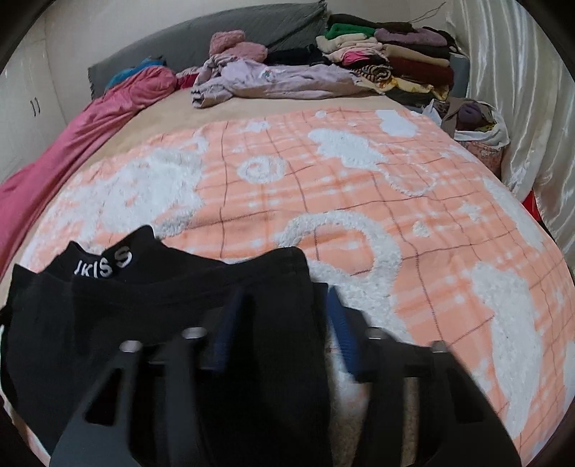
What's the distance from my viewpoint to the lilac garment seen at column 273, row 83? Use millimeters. 532 mm
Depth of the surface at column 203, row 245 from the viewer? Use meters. 0.184 m
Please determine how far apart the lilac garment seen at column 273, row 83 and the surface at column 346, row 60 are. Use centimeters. 86.5 cm
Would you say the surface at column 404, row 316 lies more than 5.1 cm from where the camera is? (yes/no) yes
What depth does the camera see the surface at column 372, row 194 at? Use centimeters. 21.2 cm
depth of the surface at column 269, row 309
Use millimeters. 119 mm
